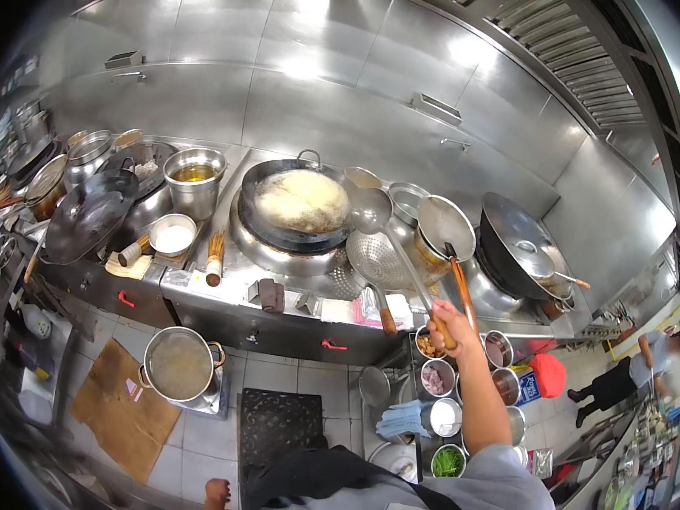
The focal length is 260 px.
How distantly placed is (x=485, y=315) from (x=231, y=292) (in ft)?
3.688

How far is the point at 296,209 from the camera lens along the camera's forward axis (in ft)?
2.943

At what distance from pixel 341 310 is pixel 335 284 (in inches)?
6.02

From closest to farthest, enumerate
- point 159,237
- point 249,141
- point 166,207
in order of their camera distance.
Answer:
1. point 159,237
2. point 166,207
3. point 249,141

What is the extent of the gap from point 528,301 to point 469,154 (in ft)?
2.930

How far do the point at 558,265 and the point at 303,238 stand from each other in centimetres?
125.9

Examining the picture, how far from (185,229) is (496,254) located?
4.292 feet

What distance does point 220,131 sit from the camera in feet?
4.051

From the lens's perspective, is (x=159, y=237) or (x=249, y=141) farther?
(x=249, y=141)

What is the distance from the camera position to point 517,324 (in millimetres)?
1136

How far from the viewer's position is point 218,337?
104.1 cm

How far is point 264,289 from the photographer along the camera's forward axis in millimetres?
725

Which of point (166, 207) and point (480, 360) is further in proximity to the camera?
point (166, 207)

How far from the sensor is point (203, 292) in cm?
71.3

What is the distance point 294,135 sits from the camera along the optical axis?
1306 mm

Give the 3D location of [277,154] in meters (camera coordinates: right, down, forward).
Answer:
(-0.345, -0.548, 1.336)

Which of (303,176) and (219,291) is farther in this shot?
(303,176)

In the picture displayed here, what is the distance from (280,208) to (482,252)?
3.179 feet

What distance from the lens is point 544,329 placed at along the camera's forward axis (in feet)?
3.591

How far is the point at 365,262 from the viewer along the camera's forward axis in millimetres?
1015

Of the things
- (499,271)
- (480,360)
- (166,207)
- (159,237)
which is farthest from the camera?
(499,271)

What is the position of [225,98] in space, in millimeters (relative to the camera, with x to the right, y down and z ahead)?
(-599, -803, 1079)

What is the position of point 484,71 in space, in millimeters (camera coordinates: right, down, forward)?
(794, -1052, 1038)
